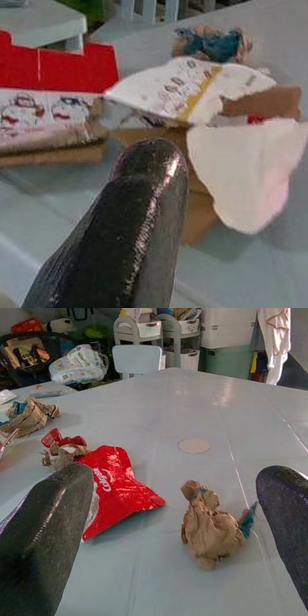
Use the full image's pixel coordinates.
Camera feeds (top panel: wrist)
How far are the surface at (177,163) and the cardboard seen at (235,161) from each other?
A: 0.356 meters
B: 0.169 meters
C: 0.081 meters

B

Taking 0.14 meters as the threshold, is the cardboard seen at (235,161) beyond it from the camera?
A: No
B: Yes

B

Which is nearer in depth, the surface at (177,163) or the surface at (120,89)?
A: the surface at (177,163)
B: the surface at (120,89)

A

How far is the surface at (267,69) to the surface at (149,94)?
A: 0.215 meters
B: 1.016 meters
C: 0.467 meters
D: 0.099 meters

A

